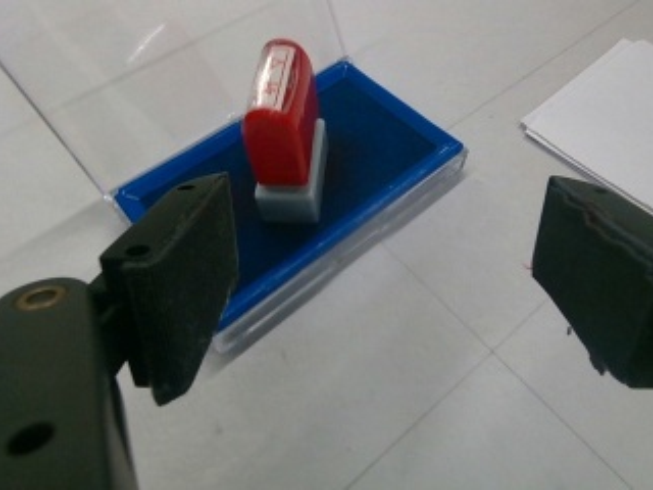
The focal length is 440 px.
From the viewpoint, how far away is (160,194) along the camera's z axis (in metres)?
0.197

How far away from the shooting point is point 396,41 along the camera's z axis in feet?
0.865

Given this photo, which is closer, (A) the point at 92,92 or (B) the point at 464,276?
(B) the point at 464,276

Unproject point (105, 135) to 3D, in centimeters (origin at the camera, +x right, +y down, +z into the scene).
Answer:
(-11.5, -5.7, 23.9)

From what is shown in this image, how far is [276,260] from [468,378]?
84 millimetres

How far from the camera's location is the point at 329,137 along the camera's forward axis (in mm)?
207

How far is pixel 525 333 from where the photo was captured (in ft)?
0.540

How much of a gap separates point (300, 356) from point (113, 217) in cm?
11.2

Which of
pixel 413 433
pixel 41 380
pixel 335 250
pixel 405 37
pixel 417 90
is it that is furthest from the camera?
pixel 405 37

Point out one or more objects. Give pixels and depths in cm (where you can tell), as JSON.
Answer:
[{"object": "clear lid", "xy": [131, 70]}, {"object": "red stamp", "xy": [282, 107], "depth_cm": 14.1}]

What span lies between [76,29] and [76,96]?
7.0 centimetres

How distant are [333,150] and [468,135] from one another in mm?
71

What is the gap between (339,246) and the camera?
17.8 centimetres

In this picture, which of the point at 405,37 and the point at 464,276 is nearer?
the point at 464,276

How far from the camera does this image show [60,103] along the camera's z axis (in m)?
0.255

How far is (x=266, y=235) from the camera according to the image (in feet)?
0.594

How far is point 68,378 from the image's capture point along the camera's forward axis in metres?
0.058

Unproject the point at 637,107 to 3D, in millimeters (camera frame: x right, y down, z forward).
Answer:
(161, -71, 217)
